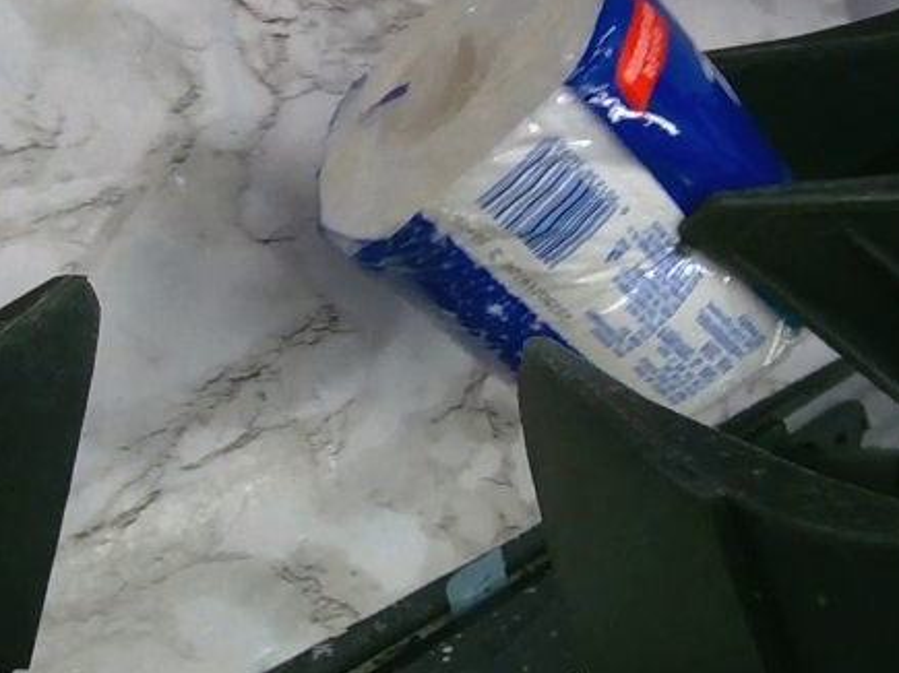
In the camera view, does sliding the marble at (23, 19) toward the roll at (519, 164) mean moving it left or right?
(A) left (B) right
(B) right
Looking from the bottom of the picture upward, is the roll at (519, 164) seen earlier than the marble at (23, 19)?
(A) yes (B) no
(A) yes
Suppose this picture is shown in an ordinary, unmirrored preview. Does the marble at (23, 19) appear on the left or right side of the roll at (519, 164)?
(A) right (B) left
(B) left
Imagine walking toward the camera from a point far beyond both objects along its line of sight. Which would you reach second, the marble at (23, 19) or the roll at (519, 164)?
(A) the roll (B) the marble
(A) the roll
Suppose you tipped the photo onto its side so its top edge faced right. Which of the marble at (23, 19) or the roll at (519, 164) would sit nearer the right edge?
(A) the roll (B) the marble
(B) the marble
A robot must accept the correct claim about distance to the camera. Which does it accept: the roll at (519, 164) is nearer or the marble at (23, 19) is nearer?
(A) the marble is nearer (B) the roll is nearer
(B) the roll is nearer
